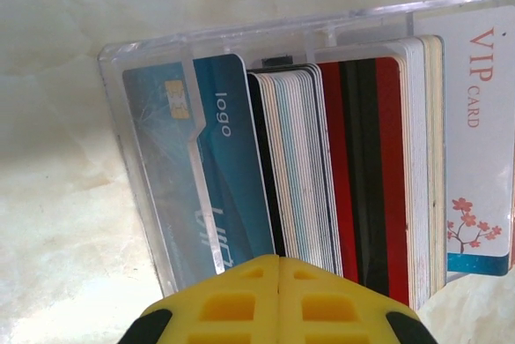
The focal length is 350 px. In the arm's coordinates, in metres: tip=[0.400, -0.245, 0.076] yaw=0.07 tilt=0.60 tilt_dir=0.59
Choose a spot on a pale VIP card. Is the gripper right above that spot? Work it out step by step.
Pale VIP card: at (480, 39)
Spot straight below the gripper: (205, 209)
Offset right in the image ≈ 0.063 m
Offset up in the image ≈ 0.065 m
Image right, in the arm's axes = (cos(yaw), sin(yaw)) = (cos(0.07), sin(0.07)) = (0.998, 0.070)
Image up, in the arm's axes = (-sin(yaw), cos(yaw)) = (-0.070, 0.998)
Move = offset right × image right + offset up × image up = 0.063 × (0.998, 0.070) + 0.065 × (-0.070, 0.998) = (0.058, 0.069) m
Goal = tip + move = (0.400, -0.245) + (0.058, 0.069) = (0.458, -0.176) m
Length of the move = √(0.058² + 0.069²) = 0.090 m
Lined up (within 0.02 m)? 0.090 ≥ 0.02, so no
